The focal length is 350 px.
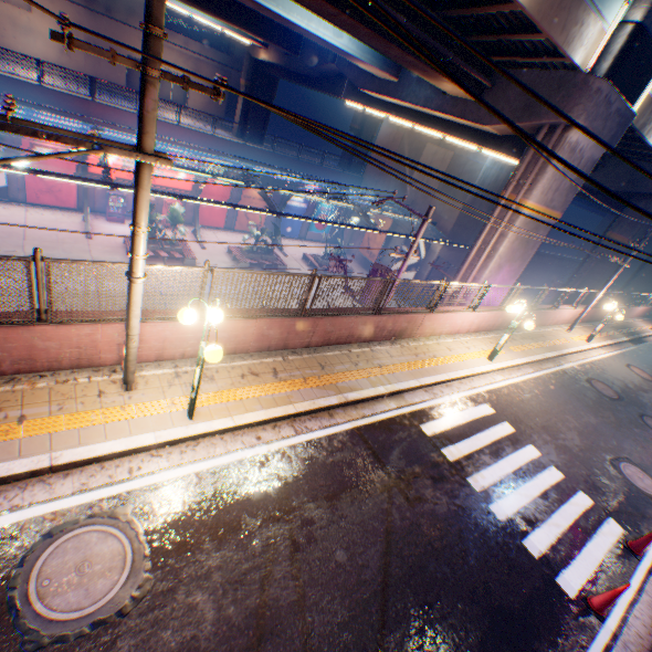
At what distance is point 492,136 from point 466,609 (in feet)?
57.4

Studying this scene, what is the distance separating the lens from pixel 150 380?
22.7ft

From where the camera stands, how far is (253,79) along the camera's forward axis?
110 ft

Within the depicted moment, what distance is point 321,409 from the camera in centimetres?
797

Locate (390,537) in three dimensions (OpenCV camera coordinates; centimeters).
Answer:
(112, 366, 607)

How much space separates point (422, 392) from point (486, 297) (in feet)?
29.6

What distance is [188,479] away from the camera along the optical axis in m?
5.77

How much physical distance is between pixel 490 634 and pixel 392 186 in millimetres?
32283

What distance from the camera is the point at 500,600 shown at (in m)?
5.78

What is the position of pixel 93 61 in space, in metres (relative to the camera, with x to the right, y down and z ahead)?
(-23.20, -26.40, 35.68)

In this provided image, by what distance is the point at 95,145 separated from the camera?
4.04 metres

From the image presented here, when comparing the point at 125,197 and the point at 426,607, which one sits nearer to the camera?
the point at 426,607

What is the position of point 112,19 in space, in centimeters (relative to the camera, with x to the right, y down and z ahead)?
(-2070, -2969, 3464)

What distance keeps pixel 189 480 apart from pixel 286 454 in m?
1.79

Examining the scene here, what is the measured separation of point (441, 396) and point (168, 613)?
807 centimetres

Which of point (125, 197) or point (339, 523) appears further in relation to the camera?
point (125, 197)

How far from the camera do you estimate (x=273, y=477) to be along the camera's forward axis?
20.6ft

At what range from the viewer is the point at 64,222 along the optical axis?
75.8ft

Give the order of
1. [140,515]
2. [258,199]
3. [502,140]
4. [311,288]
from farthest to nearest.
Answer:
[258,199]
[502,140]
[311,288]
[140,515]

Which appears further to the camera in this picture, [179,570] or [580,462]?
[580,462]

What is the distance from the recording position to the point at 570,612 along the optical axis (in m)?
6.01

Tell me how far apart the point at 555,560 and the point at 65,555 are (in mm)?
8233

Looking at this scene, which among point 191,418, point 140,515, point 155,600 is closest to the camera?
point 155,600
